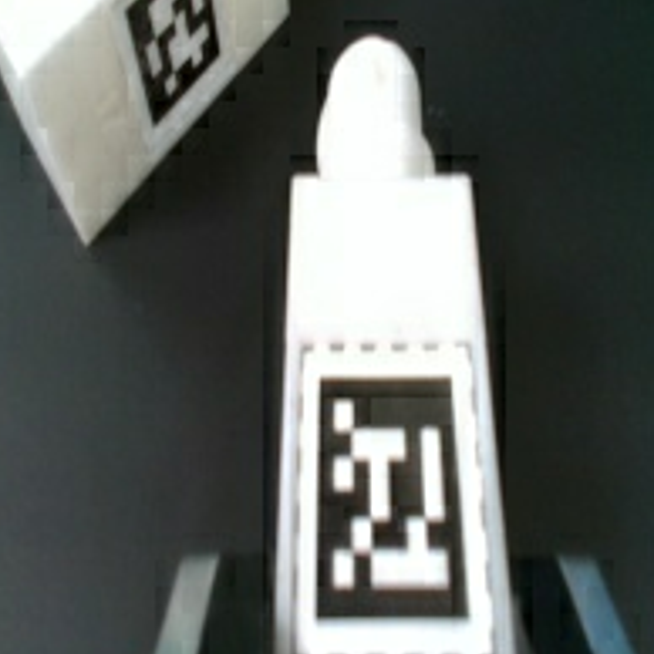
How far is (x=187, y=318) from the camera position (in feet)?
0.403

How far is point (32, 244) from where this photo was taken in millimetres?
131

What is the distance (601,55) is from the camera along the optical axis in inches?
5.66

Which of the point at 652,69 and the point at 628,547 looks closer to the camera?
the point at 628,547

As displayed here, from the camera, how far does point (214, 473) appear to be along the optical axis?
0.111 meters

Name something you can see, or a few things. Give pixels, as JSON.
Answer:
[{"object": "white leg", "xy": [389, 311]}]

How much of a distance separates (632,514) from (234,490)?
80mm

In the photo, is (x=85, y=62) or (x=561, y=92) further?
(x=561, y=92)

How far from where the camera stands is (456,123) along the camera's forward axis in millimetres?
138

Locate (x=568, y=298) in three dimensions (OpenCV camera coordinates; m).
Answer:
(0.056, -0.004, 0.121)

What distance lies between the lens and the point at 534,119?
0.137 meters

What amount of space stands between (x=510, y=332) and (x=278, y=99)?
6.9 centimetres

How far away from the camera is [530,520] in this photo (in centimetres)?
10.6

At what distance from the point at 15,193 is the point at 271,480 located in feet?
0.260

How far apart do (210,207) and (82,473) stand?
1.75 inches

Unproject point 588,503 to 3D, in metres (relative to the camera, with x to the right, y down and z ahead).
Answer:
(0.053, 0.020, 0.107)

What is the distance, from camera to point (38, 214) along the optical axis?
133 mm
